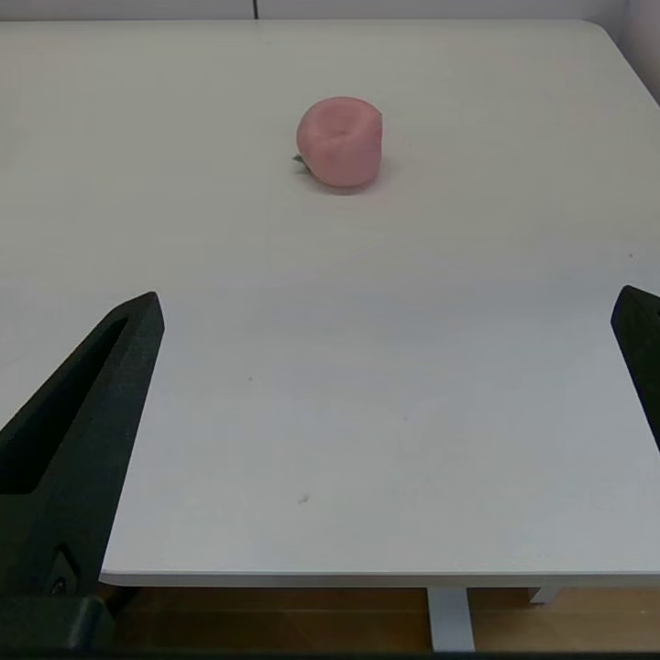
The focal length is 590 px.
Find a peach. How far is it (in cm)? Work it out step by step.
Location: (341, 126)
Edge pixels: (339, 97), (339, 186)
Apparent span = 186 - 97 = 89 px
Physical span ≈ 6.6 cm
Depth = focal length * physical span / apparent span = 590 * 6.6 / 89 = 43.8 cm
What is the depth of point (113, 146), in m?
0.47
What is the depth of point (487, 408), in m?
0.30
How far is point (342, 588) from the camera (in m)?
0.25
